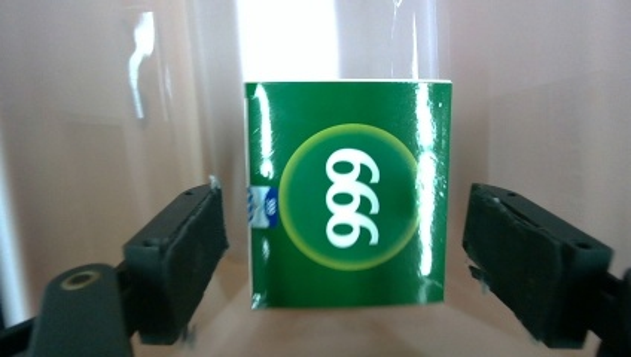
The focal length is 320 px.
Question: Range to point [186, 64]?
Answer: 18 centimeters

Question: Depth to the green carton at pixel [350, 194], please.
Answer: 13 centimeters

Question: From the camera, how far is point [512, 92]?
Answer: 20 centimeters

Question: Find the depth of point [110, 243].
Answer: 19 centimeters

